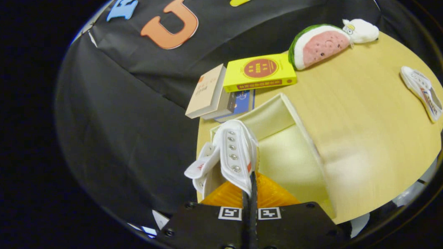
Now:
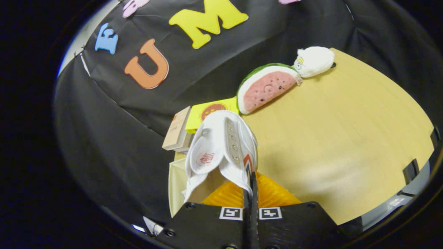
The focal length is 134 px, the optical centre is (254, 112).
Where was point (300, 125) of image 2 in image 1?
[364, 83]
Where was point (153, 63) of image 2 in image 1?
[179, 21]
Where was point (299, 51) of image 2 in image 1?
[345, 21]
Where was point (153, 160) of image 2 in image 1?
[167, 137]
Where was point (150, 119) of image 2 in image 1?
[166, 86]
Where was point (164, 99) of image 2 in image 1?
[188, 60]
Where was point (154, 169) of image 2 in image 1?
[168, 147]
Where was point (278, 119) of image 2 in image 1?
[340, 77]
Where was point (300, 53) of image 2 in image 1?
[346, 22]
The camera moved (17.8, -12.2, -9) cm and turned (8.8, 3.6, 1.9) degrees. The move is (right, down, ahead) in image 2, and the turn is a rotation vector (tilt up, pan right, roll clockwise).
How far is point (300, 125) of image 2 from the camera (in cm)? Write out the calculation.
Match in image 1: (364, 83)
Lens distortion: too large to triangulate
Depth ≈ 44.2 cm
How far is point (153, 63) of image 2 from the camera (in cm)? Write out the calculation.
Match in image 1: (179, 21)
Lens distortion: too large to triangulate
Depth ≈ 58.8 cm
